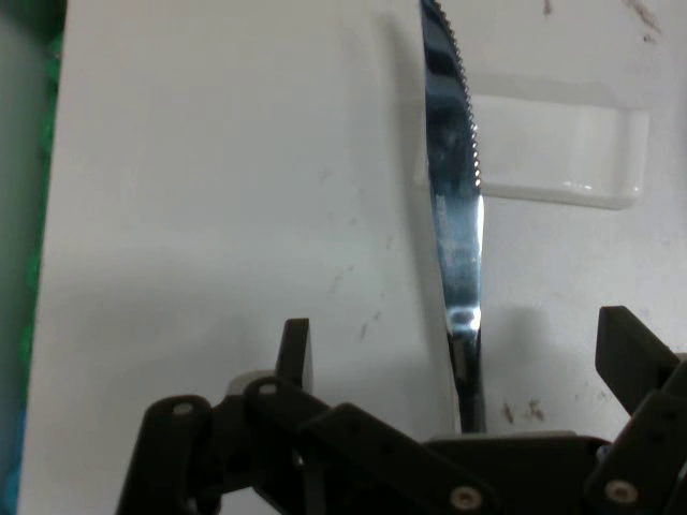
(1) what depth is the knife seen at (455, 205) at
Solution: Around 222 millimetres.
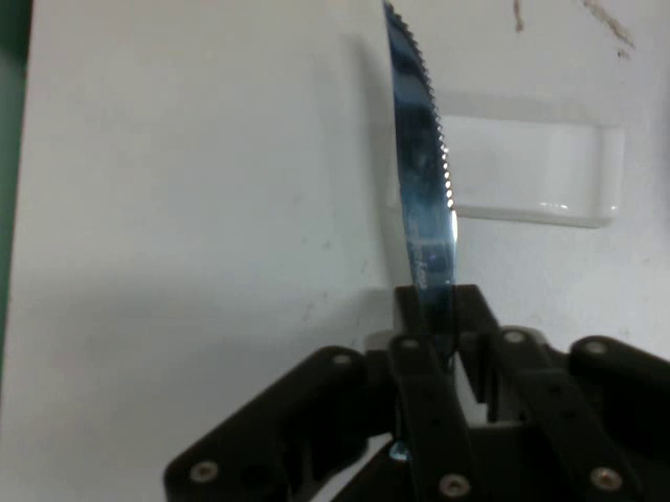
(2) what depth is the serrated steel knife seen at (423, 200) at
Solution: Around 192 millimetres.
